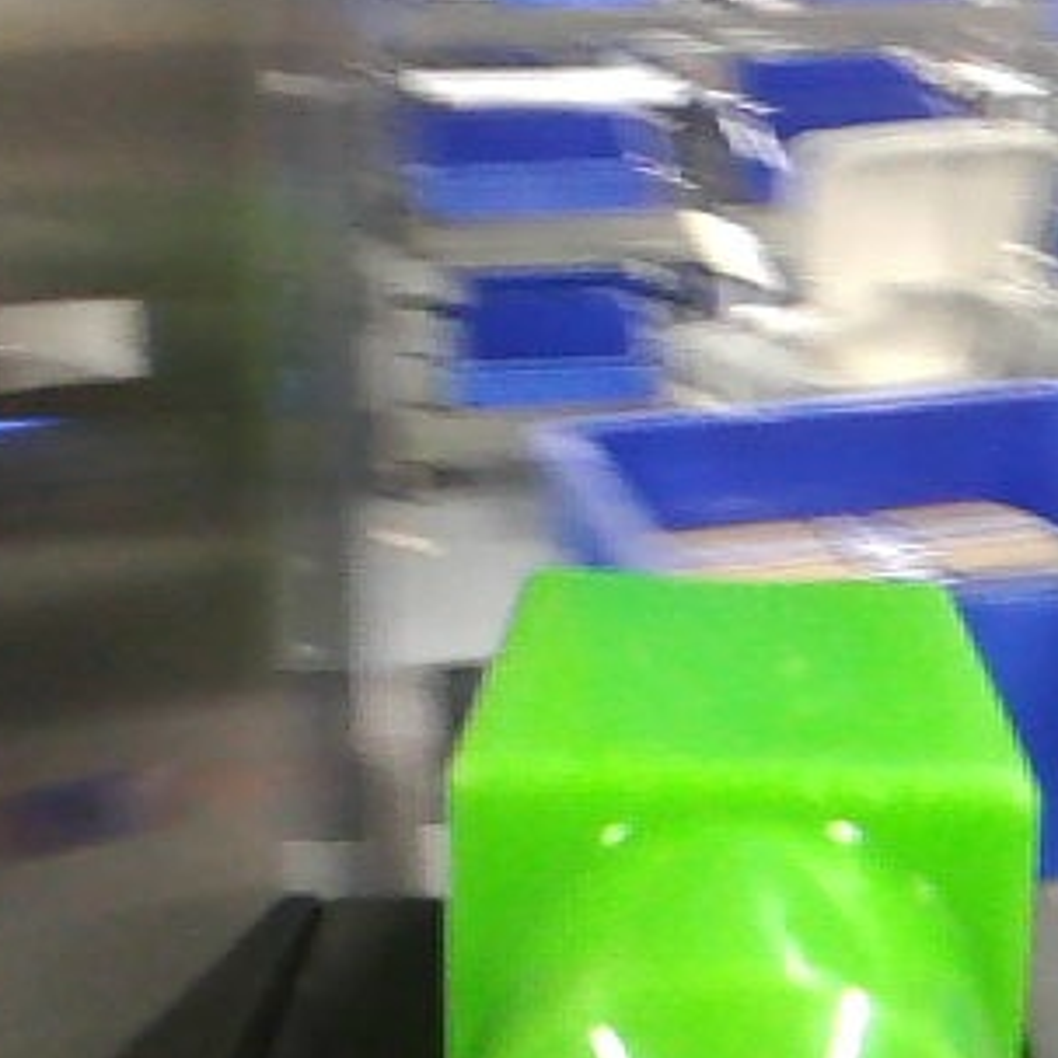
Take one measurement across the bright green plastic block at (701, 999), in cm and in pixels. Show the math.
Physical size ≈ 3.2 cm
Endpoints: (446, 997), (1026, 1002)
Apparent size = √((1026 − 446)² + (1002 − 997)²) = 580 px
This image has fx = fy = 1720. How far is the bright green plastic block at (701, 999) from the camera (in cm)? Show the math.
Depth = focal length × physical size / apparent size = 1720 × 3.2 / 580 = 9.5 cm
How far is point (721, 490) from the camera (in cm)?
103.2
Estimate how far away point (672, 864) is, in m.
0.091
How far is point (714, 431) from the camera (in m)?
1.016
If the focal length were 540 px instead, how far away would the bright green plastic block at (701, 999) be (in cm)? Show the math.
Depth = focal length × physical size / apparent size = 540 × 3.2 / 580 = 3.0 cm
